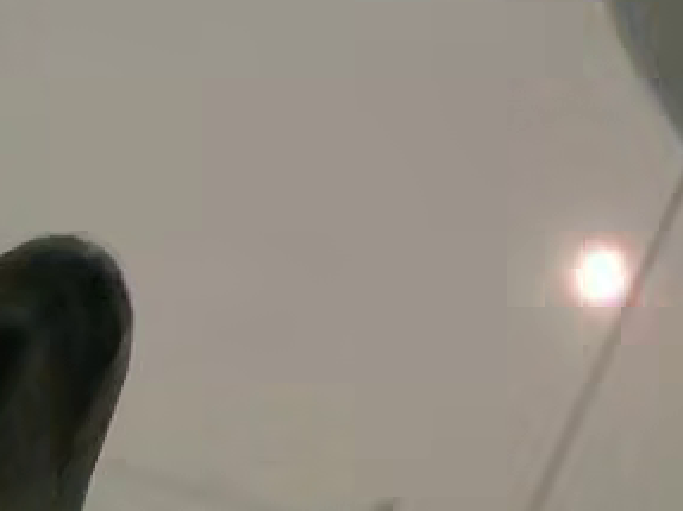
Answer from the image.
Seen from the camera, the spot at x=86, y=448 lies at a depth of 9.4 cm.
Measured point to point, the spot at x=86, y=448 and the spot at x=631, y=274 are 67.0 cm apart.
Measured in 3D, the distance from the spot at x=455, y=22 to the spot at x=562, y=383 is 31.3 cm.
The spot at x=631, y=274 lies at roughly 71.9 cm from the camera.
